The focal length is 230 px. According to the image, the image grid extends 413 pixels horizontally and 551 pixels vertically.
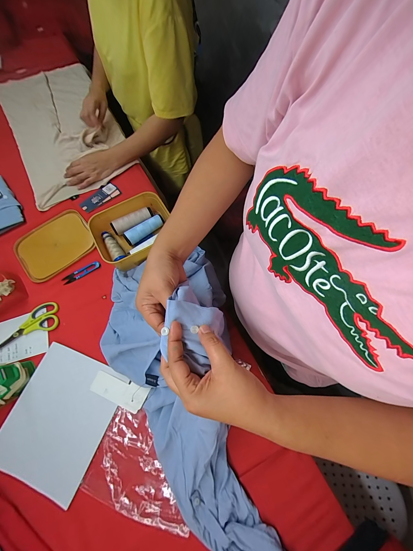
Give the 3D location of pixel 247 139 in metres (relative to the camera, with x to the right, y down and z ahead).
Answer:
(0.054, -0.181, 0.308)

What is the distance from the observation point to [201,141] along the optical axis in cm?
93.0

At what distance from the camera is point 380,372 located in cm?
19.0

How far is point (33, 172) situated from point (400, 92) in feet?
2.896

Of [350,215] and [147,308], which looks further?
[147,308]

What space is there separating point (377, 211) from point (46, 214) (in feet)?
2.596

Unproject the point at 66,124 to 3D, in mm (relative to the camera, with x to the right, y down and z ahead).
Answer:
(-469, -503, 771)

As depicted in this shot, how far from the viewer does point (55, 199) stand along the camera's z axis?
2.239 feet

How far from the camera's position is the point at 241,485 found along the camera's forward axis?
417 mm

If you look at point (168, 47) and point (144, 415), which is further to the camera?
point (168, 47)

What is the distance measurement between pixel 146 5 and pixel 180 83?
0.468 feet

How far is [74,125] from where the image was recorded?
2.442 ft

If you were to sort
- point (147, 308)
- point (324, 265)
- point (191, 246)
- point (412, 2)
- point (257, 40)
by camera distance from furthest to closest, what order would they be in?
point (257, 40), point (191, 246), point (147, 308), point (324, 265), point (412, 2)

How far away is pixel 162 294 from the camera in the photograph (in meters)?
0.317

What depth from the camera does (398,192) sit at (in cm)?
14.9

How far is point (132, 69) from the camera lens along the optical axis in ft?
2.097

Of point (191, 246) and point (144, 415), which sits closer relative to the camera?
point (191, 246)

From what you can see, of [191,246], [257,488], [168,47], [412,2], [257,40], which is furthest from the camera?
[257,40]

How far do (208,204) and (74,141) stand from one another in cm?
66.1

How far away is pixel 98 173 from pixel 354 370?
0.785 metres

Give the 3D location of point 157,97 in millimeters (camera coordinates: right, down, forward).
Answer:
(-129, -468, 611)

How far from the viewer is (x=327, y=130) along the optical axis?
18.3 centimetres

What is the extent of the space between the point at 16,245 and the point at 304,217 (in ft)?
2.474
